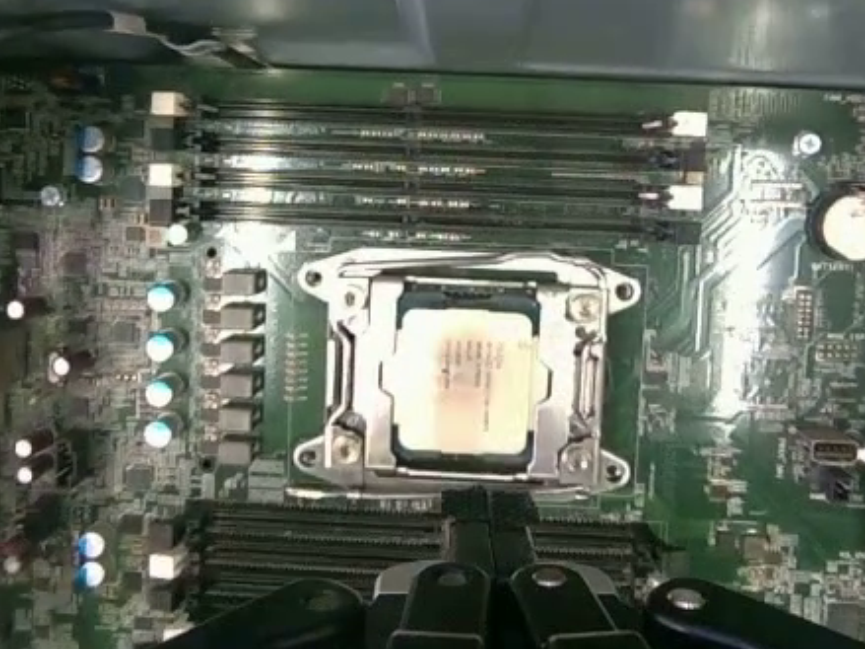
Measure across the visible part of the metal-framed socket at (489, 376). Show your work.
True span ≈ 8.6 cm
Opposite edges: (326, 372), (608, 379)
Span in the image = √((608 − 326)² + (379 − 372)²) = 282 px
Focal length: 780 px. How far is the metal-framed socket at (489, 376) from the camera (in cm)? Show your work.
Depth = focal length × true span / span in the image = 780 × 8.6 / 282 = 23.8 cm
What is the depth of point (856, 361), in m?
0.239
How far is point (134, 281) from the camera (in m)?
0.244
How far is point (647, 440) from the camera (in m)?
0.242
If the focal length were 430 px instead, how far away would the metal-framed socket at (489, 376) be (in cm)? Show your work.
Depth = focal length × true span / span in the image = 430 × 8.6 / 282 = 13.1 cm
